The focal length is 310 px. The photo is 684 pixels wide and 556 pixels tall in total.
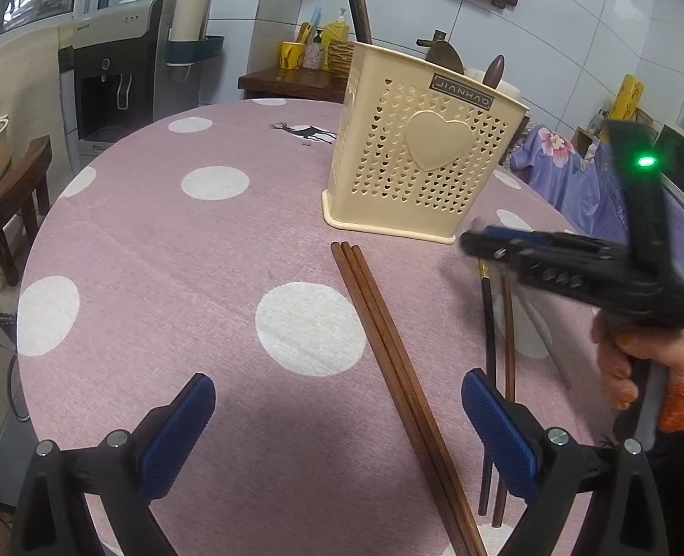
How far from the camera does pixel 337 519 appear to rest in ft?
0.362

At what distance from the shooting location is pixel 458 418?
0.162 m

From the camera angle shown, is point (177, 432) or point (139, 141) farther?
point (139, 141)

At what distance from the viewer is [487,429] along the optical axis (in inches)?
3.26

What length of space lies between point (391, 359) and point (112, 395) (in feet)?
0.537

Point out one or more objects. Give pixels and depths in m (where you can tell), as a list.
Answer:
- water dispenser (123,70)
- cream perforated utensil holder (418,170): 0.231 m
- purple floral cloth (568,175): 0.685 m
- black chopstick (488,331): 0.216 m
- wooden stool (8,200)

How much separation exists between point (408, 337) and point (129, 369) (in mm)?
174

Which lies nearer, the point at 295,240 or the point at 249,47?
the point at 295,240

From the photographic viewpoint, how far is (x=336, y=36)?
87.5 cm

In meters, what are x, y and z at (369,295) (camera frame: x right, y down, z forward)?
(0.019, 0.012, 0.211)

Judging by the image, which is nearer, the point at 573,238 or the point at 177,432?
the point at 177,432

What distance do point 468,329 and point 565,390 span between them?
4.20 inches

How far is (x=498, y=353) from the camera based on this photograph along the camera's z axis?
20.4 cm

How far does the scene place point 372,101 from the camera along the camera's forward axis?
184 mm

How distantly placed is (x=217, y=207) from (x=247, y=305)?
4.40 inches

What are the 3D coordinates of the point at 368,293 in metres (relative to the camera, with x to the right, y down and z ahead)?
(0.018, 0.010, 0.212)

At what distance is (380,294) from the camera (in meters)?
0.214

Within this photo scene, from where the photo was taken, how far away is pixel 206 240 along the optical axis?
217mm
